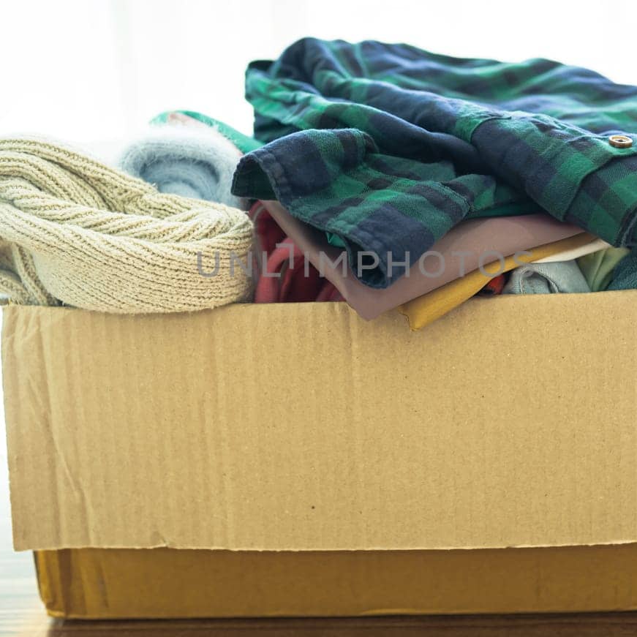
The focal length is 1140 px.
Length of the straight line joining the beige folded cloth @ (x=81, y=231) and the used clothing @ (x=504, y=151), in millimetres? 226 mm
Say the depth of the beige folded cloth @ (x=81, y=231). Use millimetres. 575 mm
